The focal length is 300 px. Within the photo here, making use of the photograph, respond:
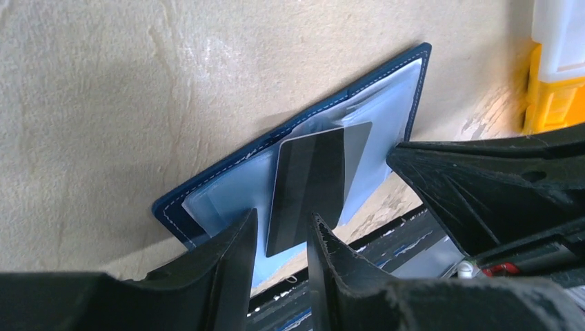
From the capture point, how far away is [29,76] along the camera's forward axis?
7.4cm

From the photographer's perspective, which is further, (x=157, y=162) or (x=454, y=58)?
(x=454, y=58)

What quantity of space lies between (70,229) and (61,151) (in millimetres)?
33

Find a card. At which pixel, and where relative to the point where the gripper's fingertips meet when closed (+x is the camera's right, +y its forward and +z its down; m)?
(307,173), offset (0.013, 0.007, -0.021)

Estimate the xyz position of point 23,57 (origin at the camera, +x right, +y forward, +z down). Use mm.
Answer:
(-66, 71, -27)

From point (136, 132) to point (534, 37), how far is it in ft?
0.974

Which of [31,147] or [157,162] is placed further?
[157,162]

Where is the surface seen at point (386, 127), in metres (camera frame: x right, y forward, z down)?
(0.054, 0.180, -0.024)

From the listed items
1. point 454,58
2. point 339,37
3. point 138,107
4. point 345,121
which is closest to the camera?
point 138,107

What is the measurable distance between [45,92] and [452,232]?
20.5 centimetres

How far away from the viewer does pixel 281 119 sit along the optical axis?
0.134m

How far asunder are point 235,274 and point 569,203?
15.0 cm

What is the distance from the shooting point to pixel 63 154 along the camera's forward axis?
88 millimetres

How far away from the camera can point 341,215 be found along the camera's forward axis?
8.06 inches

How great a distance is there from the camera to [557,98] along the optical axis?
0.271 metres

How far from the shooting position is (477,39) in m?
0.199

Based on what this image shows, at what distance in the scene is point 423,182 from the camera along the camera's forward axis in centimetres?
19.0

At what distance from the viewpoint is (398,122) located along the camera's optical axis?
185mm
